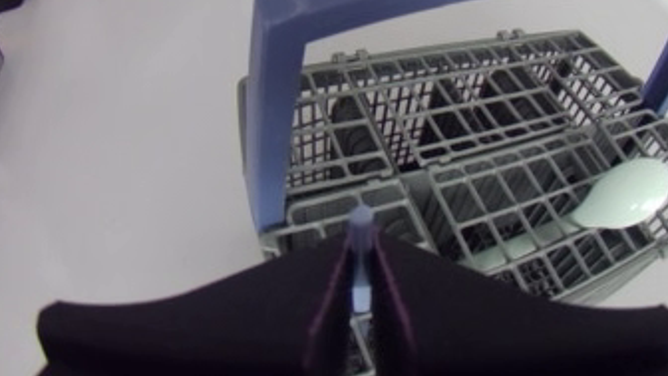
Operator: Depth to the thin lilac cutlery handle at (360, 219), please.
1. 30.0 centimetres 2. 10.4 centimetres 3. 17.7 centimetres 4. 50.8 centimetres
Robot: 2
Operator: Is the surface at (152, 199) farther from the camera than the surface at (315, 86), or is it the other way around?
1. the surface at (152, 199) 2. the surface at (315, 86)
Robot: 1
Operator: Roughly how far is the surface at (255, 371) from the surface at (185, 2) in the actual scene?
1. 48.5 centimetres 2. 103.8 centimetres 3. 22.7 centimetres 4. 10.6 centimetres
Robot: 1
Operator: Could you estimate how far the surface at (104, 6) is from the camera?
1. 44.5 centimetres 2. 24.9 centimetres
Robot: 1
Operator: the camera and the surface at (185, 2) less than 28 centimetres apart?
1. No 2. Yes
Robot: 1
